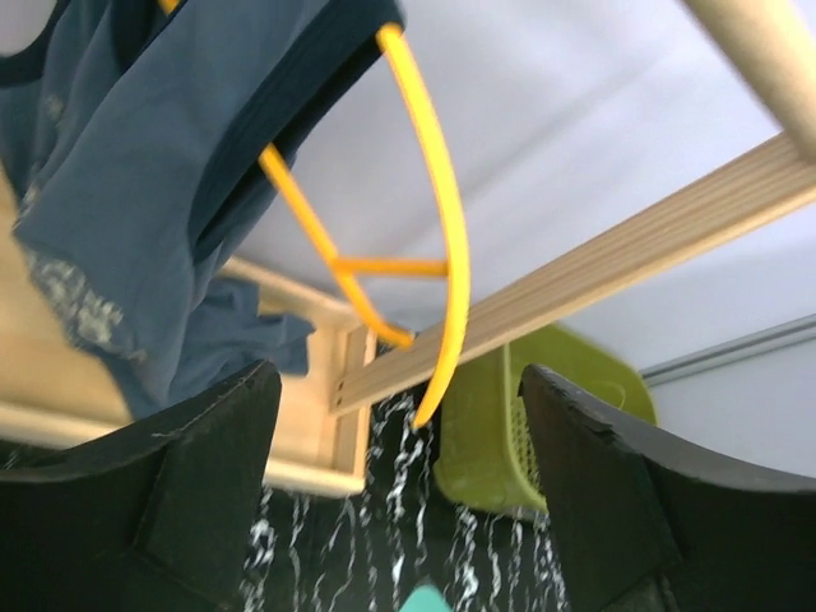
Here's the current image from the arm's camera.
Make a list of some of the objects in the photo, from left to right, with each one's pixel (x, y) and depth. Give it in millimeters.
- wooden drawer: [54, 394], 470 mm
- wooden frame: [55, 394], 471 mm
- dark blue cloth: [133, 134], 214 mm
- dark blue cloth: [225, 334], 567 mm
- green plastic bin: [487, 460], 631 mm

